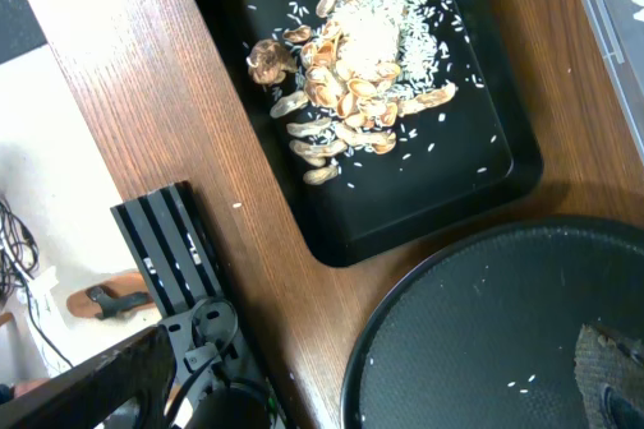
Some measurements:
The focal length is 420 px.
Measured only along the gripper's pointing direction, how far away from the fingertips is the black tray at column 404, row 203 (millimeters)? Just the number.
243
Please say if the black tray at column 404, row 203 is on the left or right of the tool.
right
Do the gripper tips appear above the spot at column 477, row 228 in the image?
no
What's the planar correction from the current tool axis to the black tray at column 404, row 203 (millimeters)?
22 to the right, 85 down
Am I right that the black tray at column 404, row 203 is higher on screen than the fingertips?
yes
